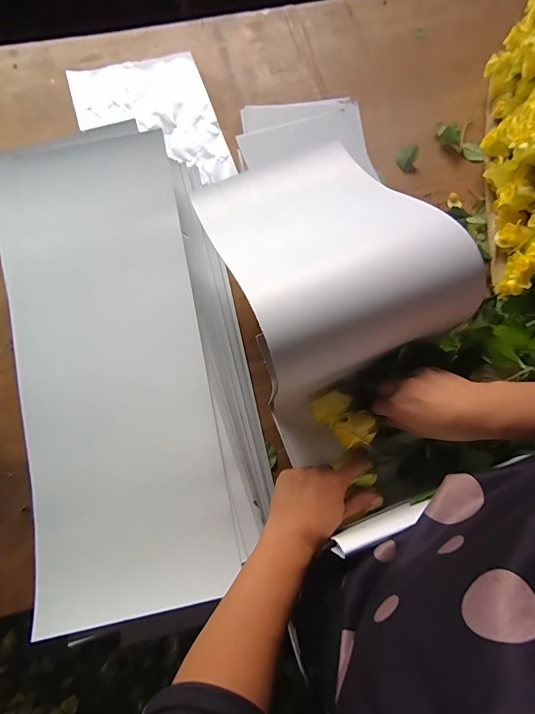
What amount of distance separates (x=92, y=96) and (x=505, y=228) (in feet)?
2.281

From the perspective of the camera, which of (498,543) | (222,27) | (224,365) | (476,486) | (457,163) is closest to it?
(498,543)

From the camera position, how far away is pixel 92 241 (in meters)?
0.476

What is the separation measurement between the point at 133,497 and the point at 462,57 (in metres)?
0.981

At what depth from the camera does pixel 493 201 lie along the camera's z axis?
601mm

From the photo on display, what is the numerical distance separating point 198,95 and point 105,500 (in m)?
0.674

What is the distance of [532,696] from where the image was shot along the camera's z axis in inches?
5.42

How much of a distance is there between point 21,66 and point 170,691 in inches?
36.20

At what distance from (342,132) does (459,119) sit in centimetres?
30.2

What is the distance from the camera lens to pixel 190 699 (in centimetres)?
20.9

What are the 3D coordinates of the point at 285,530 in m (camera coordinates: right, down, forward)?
(0.014, 0.154, 0.306)

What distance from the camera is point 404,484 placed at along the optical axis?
15.79 inches

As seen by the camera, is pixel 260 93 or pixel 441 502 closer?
pixel 441 502

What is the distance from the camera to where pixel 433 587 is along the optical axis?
19.7 cm

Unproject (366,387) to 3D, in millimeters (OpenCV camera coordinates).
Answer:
(111, 37, 413)

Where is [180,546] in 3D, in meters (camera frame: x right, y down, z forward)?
(-0.098, 0.212, 0.380)

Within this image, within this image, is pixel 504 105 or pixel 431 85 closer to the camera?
pixel 504 105

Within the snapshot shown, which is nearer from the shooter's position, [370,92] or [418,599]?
[418,599]

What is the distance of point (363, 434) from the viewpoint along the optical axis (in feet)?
1.248

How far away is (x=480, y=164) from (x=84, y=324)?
0.670 meters

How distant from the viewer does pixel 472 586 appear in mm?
178

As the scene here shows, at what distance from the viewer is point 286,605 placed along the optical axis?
0.269m

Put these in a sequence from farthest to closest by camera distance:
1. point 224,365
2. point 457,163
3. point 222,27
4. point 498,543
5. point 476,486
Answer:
point 222,27 > point 457,163 > point 224,365 > point 476,486 > point 498,543
